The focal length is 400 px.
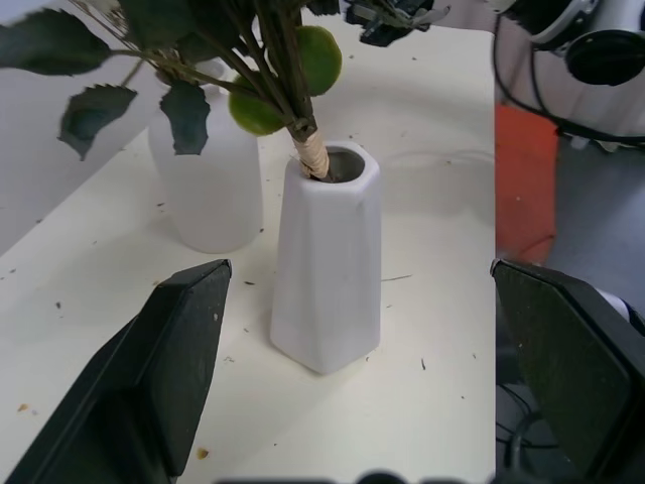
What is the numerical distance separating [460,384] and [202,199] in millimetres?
214

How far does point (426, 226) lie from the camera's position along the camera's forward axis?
353mm

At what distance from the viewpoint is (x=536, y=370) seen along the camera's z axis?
0.272 ft

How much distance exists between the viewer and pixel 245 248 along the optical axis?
0.328m

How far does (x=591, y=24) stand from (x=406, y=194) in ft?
0.632

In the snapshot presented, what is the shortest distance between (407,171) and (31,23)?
35.3 cm

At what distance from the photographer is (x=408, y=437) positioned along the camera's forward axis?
23.4 cm

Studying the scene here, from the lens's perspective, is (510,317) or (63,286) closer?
(510,317)

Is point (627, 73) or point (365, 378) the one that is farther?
point (627, 73)

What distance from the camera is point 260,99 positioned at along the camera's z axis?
0.439 ft

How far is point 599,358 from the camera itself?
0.210 feet

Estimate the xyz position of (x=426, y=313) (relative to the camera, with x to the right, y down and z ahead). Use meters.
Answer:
(0.076, 0.050, 0.292)

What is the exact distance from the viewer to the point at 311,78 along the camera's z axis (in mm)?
134

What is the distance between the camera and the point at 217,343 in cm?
9.0

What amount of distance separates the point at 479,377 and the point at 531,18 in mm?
282

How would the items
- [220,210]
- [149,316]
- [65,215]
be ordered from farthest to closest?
[65,215] > [220,210] > [149,316]

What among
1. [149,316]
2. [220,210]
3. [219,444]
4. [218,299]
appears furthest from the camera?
[220,210]

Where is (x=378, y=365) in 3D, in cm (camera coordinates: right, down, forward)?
(3.7, 8.0, 26.3)

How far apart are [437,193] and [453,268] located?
9.4 cm

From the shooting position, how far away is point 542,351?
80mm

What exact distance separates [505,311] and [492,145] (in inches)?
15.64

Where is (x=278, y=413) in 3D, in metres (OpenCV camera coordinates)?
(-0.027, 0.103, 0.241)

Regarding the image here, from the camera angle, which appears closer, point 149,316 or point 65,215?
point 149,316
